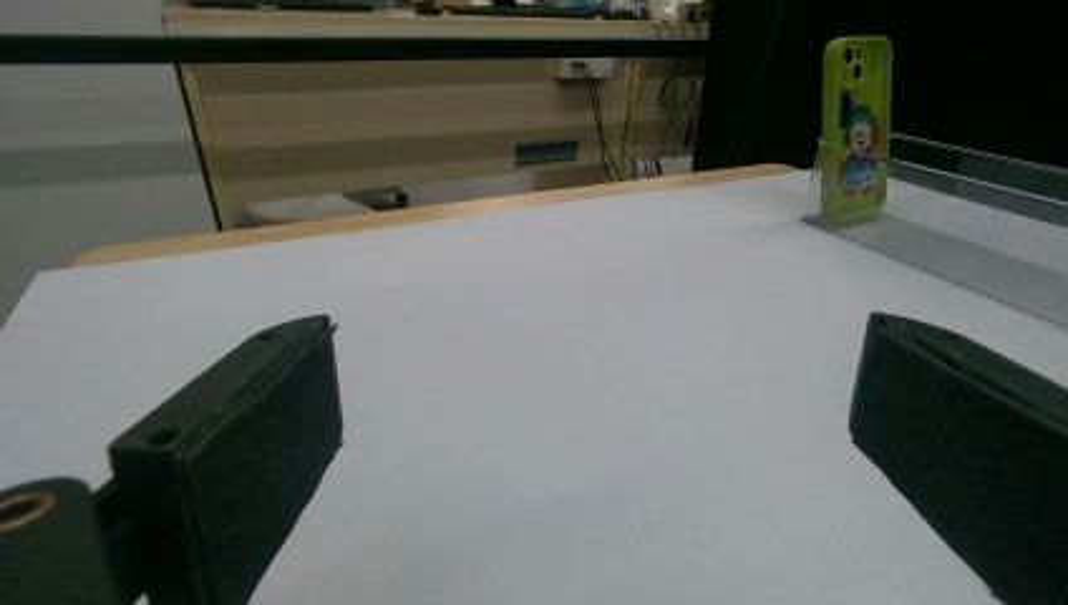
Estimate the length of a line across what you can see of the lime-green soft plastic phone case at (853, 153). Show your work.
Physical span ≈ 15.1 cm
Edge pixels: (851, 221), (859, 37)
Span in pixels = √((859 − 851)² + (221 − 37)²) = 184 px
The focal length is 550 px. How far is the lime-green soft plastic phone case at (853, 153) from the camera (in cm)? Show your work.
Depth = focal length × physical span ÷ span in pixels = 550 × 15.1 ÷ 184 = 45.1 cm
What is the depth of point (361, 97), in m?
1.37
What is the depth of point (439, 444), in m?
0.24
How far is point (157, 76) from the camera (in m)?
1.15
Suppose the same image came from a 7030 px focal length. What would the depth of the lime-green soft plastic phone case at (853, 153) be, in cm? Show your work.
Depth = focal length × physical span ÷ span in pixels = 7030 × 15.1 ÷ 184 = 576.9 cm
